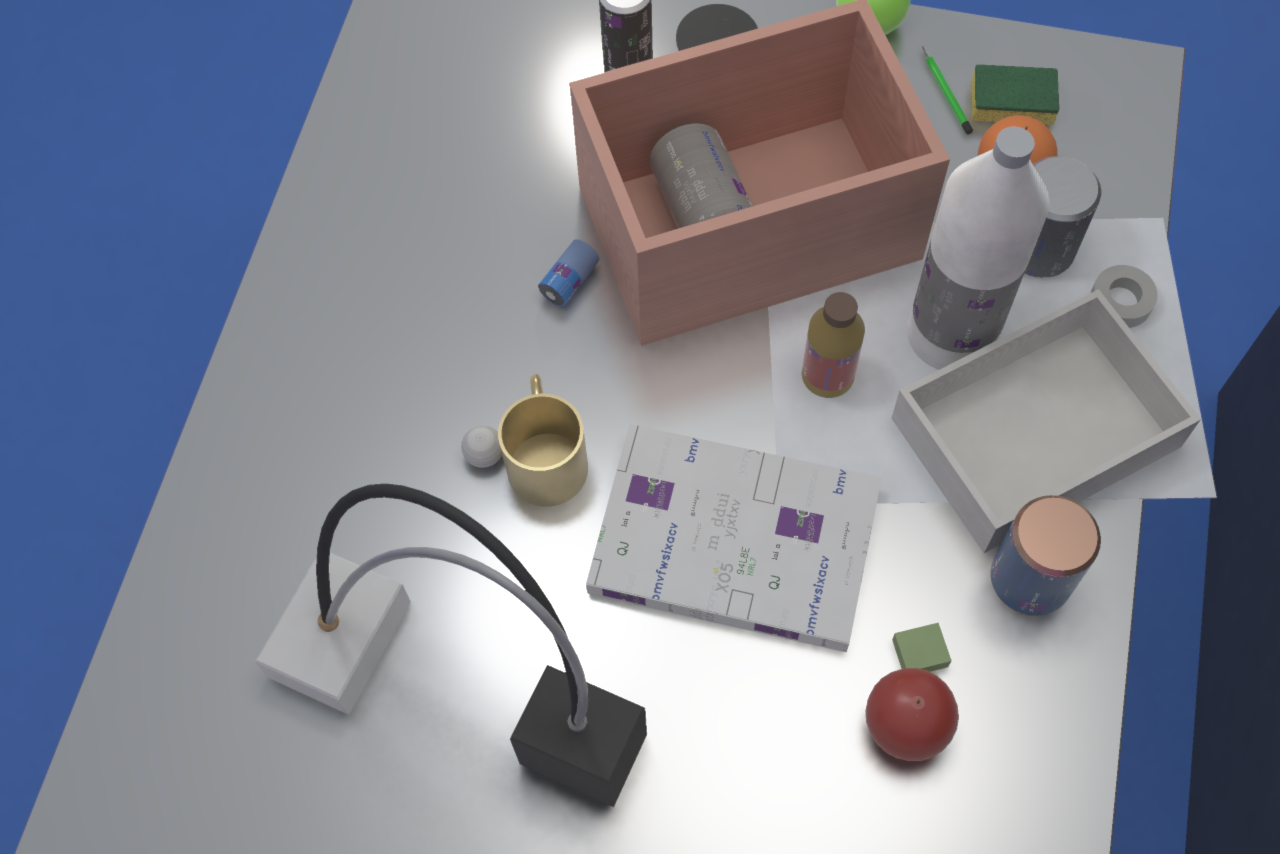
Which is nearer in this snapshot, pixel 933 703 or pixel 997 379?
pixel 933 703

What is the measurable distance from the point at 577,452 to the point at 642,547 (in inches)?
4.15

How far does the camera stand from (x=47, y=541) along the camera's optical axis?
221.2cm

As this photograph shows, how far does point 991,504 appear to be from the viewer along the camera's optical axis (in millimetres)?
1412

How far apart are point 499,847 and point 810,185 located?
2.397ft

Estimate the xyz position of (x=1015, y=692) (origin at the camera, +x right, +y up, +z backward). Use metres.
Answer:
(0.330, -0.233, -1.338)

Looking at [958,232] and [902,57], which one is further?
[902,57]

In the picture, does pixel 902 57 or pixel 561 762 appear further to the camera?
pixel 902 57

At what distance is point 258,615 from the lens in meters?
1.384

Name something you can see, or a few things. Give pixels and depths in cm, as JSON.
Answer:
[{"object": "battery", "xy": [568, 272], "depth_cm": 149.8}]

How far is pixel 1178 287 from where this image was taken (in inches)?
92.76

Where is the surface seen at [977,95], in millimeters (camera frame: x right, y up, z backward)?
(352, 346, -1588)

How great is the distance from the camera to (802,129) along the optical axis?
5.254 ft

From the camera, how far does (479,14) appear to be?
1.684 m

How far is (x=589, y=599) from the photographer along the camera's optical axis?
1384mm

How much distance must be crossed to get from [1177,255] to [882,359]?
1101mm

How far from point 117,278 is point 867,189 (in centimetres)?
145.7

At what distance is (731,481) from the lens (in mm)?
1404
